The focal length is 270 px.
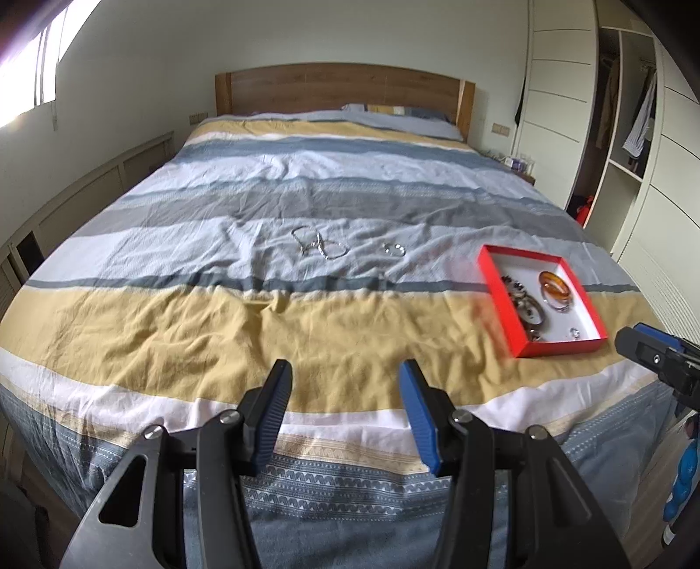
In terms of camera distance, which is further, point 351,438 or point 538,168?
point 538,168

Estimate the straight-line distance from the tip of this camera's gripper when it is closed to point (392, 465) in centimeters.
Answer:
13.7

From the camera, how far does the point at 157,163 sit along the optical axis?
147.8cm

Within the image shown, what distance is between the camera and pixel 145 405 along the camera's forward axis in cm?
21.1

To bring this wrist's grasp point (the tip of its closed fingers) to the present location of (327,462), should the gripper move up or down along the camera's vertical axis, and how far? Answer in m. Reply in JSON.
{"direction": "down", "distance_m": 0.099}

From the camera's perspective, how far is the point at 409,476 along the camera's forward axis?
7.42 inches

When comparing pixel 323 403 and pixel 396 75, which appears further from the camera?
pixel 396 75

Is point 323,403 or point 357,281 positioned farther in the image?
point 357,281

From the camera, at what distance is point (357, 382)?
0.251 meters

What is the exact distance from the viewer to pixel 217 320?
12.10 inches

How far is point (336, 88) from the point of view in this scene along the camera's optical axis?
1420 mm

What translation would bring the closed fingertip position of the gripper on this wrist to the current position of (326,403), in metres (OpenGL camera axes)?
(-0.019, -0.067, -0.107)

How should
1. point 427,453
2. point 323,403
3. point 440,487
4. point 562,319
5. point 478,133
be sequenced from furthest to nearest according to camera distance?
point 478,133, point 562,319, point 323,403, point 440,487, point 427,453

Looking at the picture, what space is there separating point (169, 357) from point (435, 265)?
1.324 ft

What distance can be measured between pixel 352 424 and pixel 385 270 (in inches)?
9.43

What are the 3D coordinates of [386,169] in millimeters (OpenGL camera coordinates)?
(130, 404, -794)

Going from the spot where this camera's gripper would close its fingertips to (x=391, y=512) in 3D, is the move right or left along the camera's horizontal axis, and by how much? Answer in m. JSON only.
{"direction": "right", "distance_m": 0.038}

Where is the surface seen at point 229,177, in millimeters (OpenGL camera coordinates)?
(-353, 355, -703)

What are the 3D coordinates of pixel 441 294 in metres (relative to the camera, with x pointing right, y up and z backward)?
(0.136, 0.000, -0.370)

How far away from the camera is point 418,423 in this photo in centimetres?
8.1

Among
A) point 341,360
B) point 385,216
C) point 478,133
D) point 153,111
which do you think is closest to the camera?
point 341,360

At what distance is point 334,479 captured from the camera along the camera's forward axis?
0.577 ft

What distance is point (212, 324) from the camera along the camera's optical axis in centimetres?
30.3

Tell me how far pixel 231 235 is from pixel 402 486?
1.488 ft

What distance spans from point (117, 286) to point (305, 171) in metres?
0.598

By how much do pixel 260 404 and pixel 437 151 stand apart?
4.372 feet
